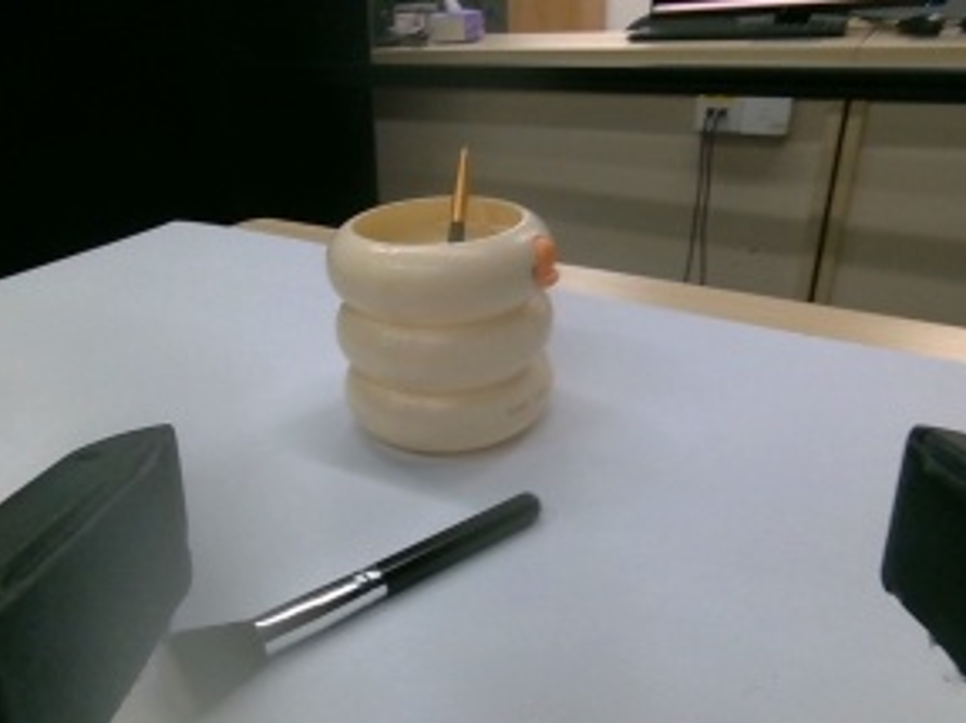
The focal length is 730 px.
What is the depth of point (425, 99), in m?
1.71
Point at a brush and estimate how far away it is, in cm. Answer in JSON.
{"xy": [371, 586], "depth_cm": 25.3}
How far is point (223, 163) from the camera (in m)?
1.36
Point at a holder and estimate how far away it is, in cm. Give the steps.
Location: (442, 321)
Edges: (338, 324), (550, 324)
Size in the image = 550 - 338 = 212 px
Real size ≈ 9.5 cm
Depth = focal length · real size / size in the image = 730 · 9.5 / 212 = 32.7 cm
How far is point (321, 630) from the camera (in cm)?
24.9
